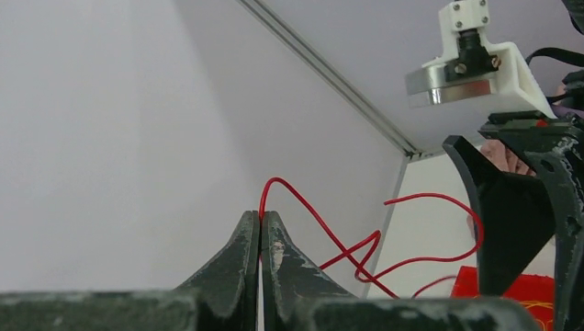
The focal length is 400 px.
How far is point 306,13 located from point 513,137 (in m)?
0.751

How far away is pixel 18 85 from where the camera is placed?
61.7 cm

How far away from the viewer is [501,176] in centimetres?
28.9

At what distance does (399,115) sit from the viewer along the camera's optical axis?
3.452 ft

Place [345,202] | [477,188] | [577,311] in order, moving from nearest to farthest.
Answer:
[577,311]
[477,188]
[345,202]

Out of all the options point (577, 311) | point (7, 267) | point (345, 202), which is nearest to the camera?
point (577, 311)

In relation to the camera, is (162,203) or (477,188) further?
(162,203)

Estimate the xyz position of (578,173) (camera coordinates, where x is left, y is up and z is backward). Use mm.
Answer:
(-137, -4, -198)

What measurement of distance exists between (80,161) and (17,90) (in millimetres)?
148

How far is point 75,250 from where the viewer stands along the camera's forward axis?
0.613 metres

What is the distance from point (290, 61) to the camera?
3.166 feet

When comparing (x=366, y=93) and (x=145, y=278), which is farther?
(x=366, y=93)

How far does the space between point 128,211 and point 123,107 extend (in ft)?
0.624

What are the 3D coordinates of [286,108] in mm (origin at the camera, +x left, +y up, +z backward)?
(14, 133, -926)

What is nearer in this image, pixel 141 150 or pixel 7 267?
pixel 7 267

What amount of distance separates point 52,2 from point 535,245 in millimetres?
791

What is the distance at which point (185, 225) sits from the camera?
0.729 meters

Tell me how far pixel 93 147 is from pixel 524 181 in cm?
63.1

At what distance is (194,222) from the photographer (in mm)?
738

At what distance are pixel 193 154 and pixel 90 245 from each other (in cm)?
24.8

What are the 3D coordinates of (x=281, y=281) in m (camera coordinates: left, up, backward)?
(0.002, -0.024, -0.082)

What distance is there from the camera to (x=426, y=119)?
3.372 ft

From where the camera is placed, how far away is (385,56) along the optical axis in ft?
3.021
